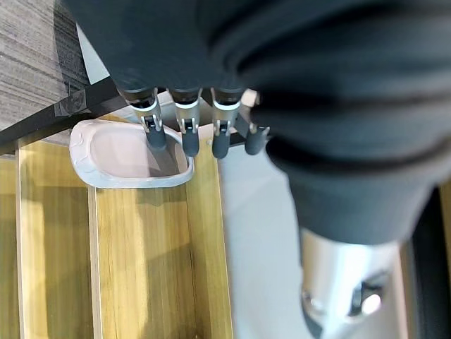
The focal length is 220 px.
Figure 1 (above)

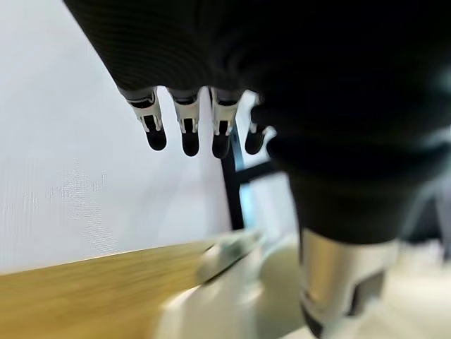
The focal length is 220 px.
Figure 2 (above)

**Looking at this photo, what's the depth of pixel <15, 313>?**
About 13.0 centimeters.

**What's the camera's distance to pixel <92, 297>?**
About 15.8 centimeters.

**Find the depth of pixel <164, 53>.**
About 6.7 centimeters.

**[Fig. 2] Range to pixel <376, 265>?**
About 6.9 centimeters.

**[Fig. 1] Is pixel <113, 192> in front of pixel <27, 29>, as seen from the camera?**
Yes.

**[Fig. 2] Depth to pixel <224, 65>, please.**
About 6.3 centimeters.

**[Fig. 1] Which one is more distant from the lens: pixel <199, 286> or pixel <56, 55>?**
Pixel <56, 55>.

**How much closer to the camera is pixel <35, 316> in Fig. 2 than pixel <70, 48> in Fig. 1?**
56.5 centimeters.

